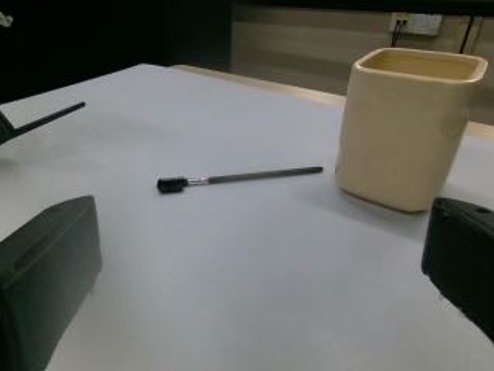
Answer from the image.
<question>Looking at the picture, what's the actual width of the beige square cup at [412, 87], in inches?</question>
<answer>3.2 in</answer>
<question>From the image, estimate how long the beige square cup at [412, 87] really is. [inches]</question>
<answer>I'd guess 5.2 in.</answer>
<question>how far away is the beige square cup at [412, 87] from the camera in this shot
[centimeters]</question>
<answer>It's about 22.1 cm away.</answer>
